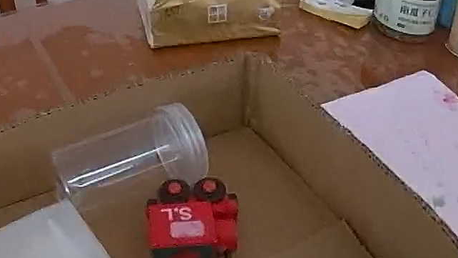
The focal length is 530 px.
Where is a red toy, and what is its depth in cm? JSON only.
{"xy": [192, 226], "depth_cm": 28.6}
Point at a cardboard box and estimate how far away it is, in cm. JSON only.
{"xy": [327, 216], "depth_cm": 32.2}
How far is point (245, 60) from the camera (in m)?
0.360
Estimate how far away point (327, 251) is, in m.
0.298
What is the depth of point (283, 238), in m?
0.313
